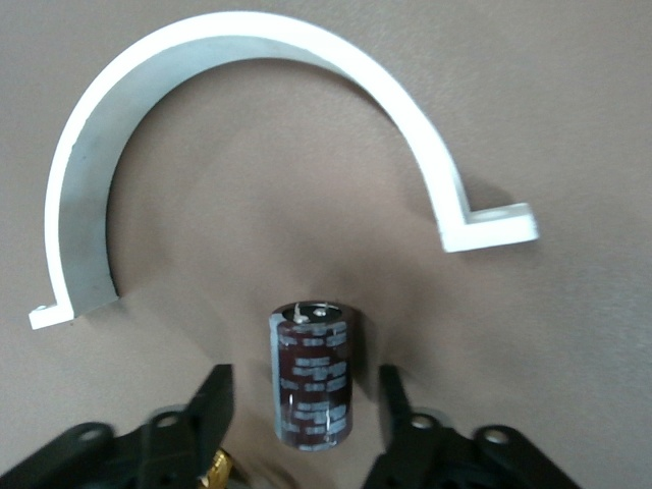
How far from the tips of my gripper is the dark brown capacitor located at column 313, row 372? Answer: Distance is 1.5 in.
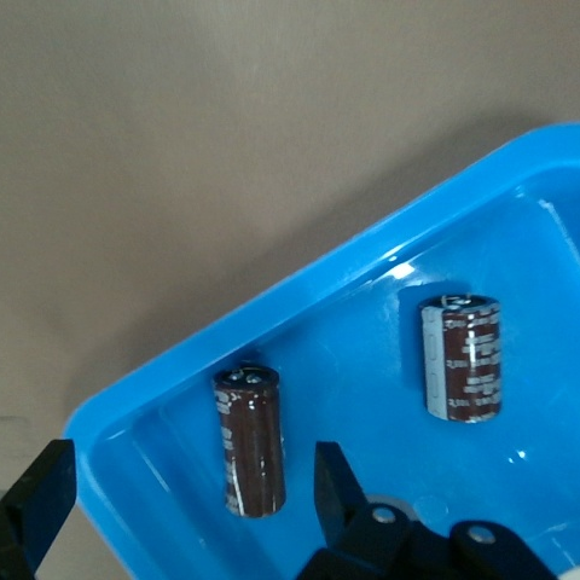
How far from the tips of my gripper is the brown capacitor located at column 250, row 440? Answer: Distance is 1.6 in.
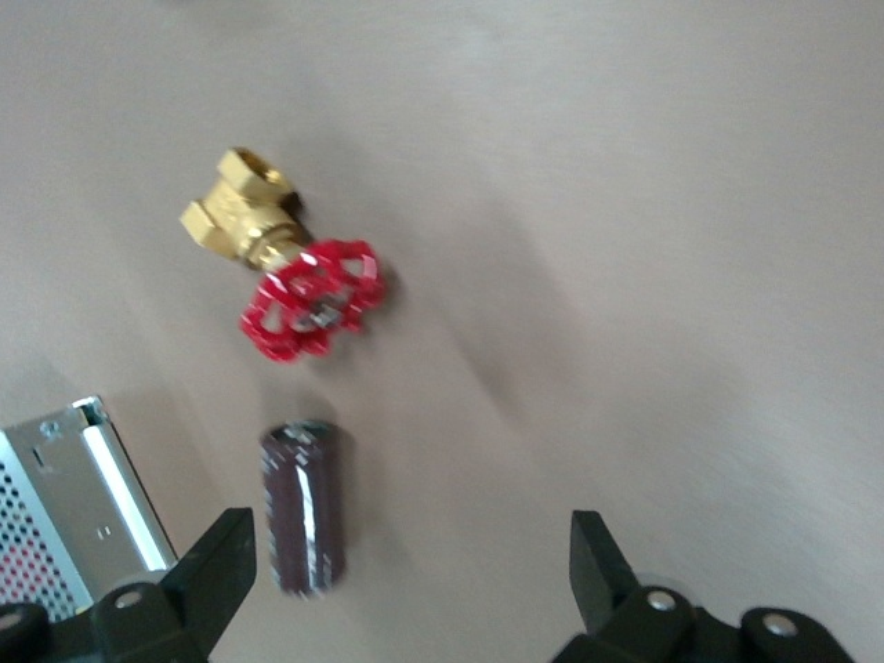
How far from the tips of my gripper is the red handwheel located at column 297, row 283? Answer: Distance is 3.4 in.
